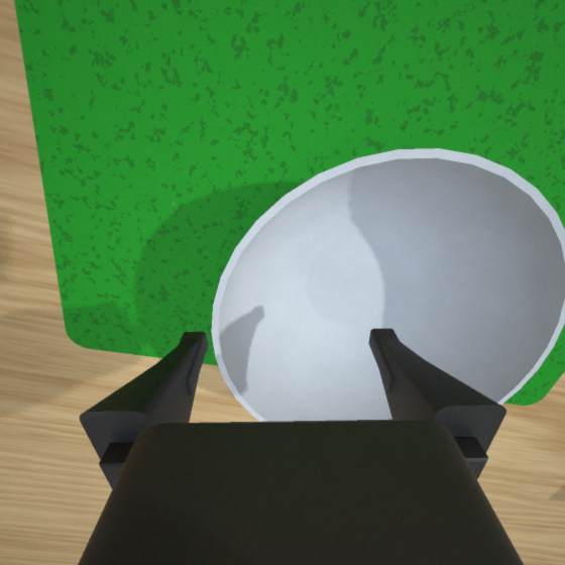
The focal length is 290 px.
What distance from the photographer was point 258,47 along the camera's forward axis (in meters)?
0.136

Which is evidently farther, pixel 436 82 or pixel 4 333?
pixel 4 333

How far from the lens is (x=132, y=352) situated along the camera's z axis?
8.29 inches

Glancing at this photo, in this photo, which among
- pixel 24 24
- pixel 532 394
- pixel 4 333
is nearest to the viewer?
pixel 24 24

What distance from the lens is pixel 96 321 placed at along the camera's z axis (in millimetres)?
199

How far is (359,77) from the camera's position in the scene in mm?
142

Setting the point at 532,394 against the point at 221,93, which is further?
the point at 532,394

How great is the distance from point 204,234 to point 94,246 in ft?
0.219

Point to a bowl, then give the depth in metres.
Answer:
[396,267], 0.181 metres

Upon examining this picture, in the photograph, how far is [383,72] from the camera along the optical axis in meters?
0.141

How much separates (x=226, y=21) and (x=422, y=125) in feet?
0.346

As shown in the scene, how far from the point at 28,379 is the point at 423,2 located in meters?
0.334

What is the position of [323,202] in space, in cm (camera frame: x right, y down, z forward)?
(2.0, -4.0, 14.6)

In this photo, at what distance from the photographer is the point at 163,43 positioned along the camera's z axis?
0.135 metres

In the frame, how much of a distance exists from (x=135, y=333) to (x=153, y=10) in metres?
0.178

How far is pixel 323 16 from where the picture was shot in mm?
131

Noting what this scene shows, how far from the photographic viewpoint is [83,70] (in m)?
0.138

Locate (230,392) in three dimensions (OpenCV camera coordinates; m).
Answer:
(-0.041, 0.087, 0.230)
